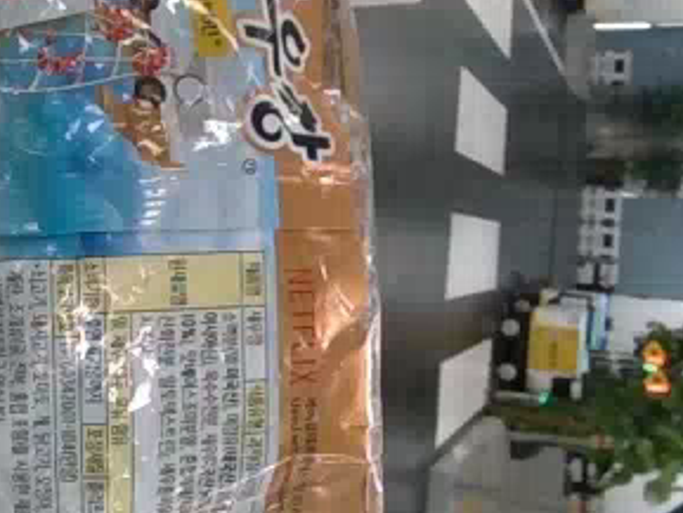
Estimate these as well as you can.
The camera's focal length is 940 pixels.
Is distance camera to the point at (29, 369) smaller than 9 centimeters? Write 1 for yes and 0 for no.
0
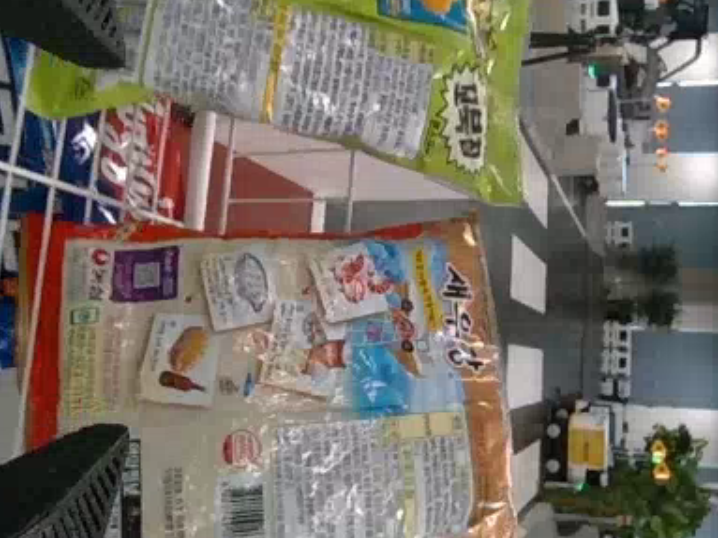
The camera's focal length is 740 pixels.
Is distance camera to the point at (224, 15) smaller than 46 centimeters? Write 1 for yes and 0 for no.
1
